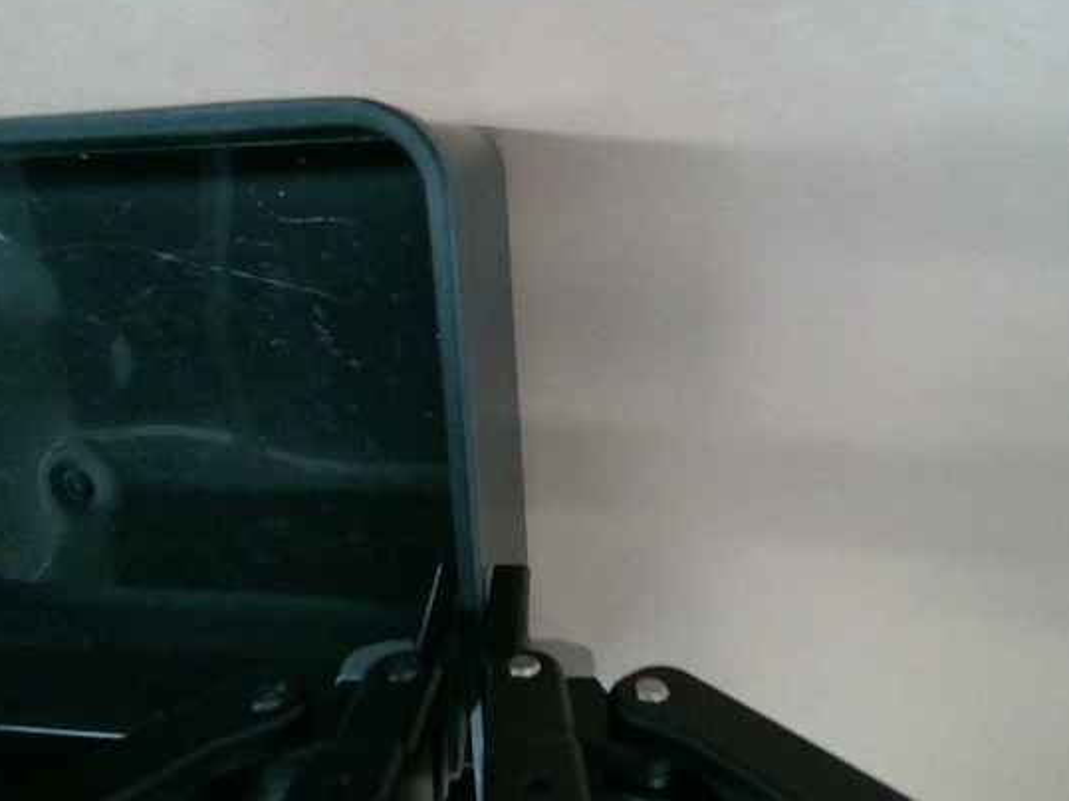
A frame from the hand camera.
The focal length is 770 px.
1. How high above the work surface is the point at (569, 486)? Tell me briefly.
It's 0.0 centimeters up.
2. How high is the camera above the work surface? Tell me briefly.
It's 21.0 centimeters up.
